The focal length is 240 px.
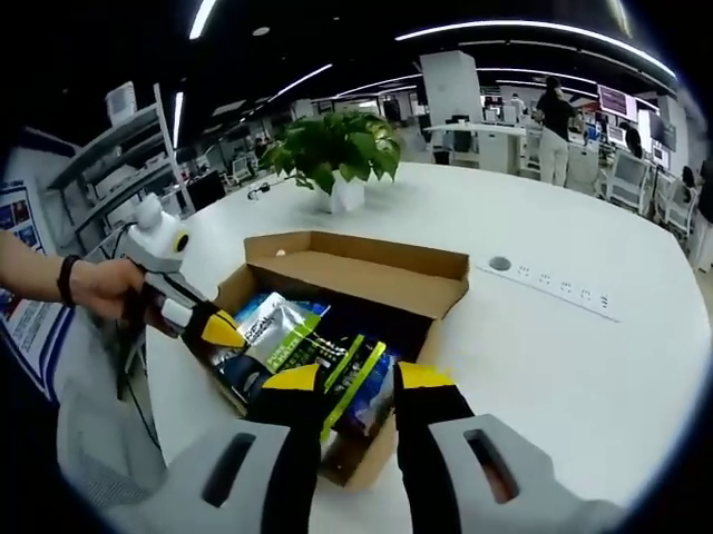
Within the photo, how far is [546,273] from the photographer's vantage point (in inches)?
11.82

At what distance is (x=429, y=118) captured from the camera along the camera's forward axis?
459.4 centimetres

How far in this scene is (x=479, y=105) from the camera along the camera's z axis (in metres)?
3.74

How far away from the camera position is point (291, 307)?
254 mm

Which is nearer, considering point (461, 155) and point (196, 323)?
point (196, 323)

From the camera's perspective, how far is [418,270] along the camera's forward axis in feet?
1.15

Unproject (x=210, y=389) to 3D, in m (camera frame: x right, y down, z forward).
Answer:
(-0.212, 0.182, 0.251)

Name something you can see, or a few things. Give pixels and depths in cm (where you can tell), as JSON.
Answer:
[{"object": "white pot", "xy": [349, 196], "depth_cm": 63.3}, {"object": "pouch", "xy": [284, 334], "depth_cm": 22.3}, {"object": "box", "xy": [367, 274], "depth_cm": 31.7}, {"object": "round white table", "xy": [557, 366]}, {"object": "white power strip", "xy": [552, 287], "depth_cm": 27.4}]

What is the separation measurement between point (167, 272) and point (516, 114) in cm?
558.8

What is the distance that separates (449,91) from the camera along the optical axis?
12.750 feet

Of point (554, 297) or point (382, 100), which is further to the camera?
point (382, 100)

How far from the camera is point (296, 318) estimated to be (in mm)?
238

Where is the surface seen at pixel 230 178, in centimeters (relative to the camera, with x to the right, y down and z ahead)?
(-311.7, -206.4, 486.5)

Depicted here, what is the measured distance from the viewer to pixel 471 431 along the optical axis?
0.05m

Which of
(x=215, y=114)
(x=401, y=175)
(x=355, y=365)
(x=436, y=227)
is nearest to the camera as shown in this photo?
(x=355, y=365)

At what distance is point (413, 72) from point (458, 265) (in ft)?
20.54

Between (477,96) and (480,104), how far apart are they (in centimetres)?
19.5

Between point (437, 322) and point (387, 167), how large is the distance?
45.2cm
